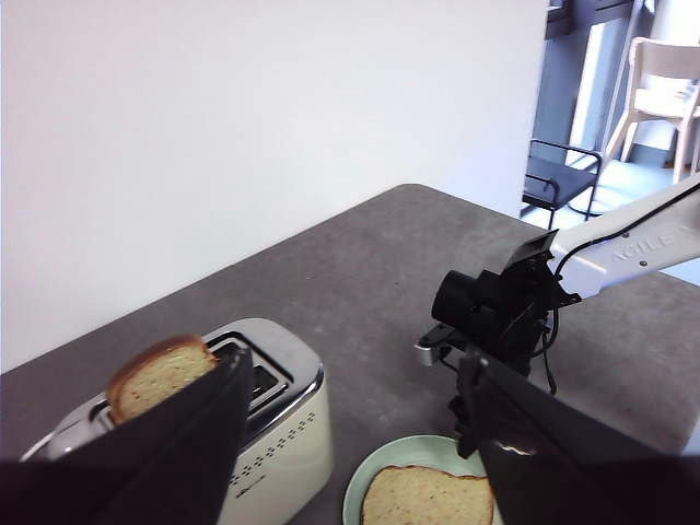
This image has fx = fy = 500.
Along the viewing direction, how far away is pixel (83,27) (centimetres)? ~67.4 centimetres
So how far away from us is pixel (528,104) in this picture (centimetres)? ~164.5 centimetres
Pixel (608,489) closer than pixel (664,319)? yep
Is pixel (306,430) nearer the camera than pixel (340,119) is? yep
Please report the distance between the lens and pixel (524,165). Report lengths in centimetres. ~181.3 centimetres
